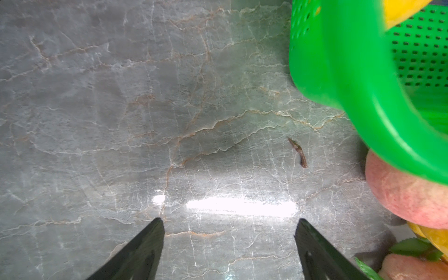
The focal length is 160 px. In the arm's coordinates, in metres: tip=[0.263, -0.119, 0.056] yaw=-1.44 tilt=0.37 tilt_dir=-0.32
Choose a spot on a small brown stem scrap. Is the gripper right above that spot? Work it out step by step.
Small brown stem scrap: pixel (301, 153)
Where the gripper would land: (218, 190)
Offset right in the picture ≈ 0.077 m
Offset up in the picture ≈ 0.030 m
Picture right, in the arm's axes = (cos(yaw), sin(yaw)) = (cos(-1.44), sin(-1.44)) = (0.130, -0.991)
Picture up, in the arm's axes = (-sin(yaw), cos(yaw)) = (0.991, 0.130)
Move = offset right × picture right + offset up × picture up = 0.077 × (0.130, -0.991) + 0.030 × (0.991, 0.130) = (0.040, -0.072) m
Goal = tip + move = (0.263, -0.119) + (0.040, -0.072) = (0.303, -0.191) m
Distance to move = √(0.040² + (-0.072)²) = 0.082 m
Lined up (within 0.02 m)? 0.082 ≥ 0.02, so no
